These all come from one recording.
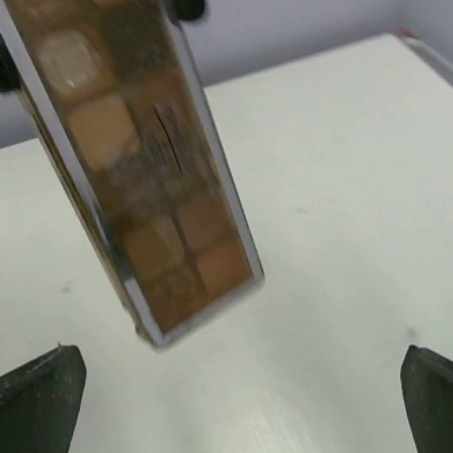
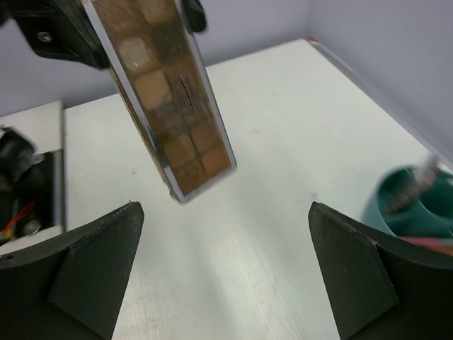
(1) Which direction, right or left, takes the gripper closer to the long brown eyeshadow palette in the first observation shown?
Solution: left
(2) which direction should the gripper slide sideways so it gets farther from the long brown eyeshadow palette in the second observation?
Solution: right
